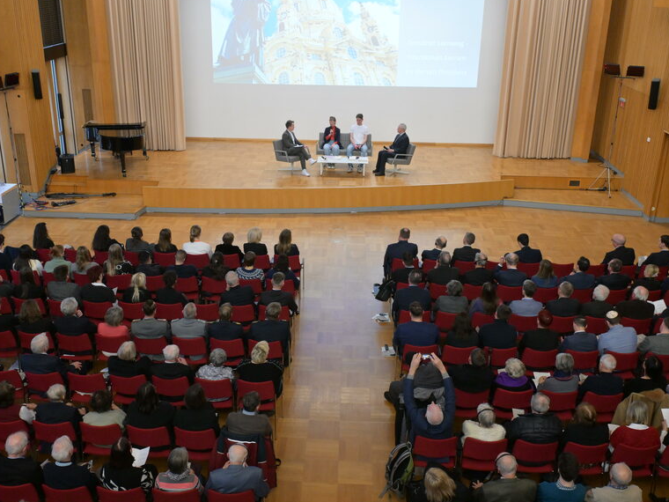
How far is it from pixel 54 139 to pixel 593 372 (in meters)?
12.7

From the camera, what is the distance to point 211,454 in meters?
6.02

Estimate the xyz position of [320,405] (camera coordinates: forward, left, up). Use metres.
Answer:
(7.69, 0.15, -1.70)

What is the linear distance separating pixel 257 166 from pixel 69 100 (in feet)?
18.5

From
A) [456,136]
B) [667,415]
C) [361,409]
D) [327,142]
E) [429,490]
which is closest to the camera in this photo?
[429,490]

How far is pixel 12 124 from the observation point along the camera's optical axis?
1439cm

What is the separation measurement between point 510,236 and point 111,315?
328 inches

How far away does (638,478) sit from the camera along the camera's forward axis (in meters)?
6.53

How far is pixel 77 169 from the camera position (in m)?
15.8

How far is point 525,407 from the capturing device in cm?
665

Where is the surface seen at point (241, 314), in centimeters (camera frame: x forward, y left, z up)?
(823, 110, -75)

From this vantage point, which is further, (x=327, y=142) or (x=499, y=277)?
(x=327, y=142)

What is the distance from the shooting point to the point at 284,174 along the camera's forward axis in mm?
15418

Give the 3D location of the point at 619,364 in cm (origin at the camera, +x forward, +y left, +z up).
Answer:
(725, -294, -116)

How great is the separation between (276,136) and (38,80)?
6.17 meters

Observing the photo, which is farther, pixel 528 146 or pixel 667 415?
pixel 528 146

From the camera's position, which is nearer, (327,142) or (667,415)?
(667,415)

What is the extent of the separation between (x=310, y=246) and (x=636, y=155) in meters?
7.58

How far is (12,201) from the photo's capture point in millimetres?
13880

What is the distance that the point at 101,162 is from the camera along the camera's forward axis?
53.8 ft

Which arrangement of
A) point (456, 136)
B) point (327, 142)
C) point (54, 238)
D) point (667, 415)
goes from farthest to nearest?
point (456, 136) → point (327, 142) → point (54, 238) → point (667, 415)

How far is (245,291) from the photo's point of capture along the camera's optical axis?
27.1ft

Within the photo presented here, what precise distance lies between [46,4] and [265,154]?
6.17m
